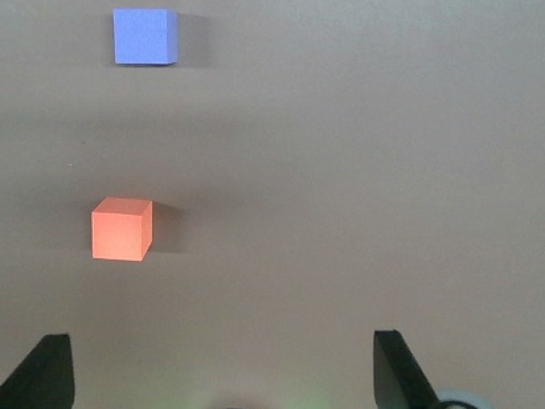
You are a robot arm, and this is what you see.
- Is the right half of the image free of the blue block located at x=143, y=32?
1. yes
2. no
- 1.
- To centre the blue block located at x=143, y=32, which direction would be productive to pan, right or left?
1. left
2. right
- 1.
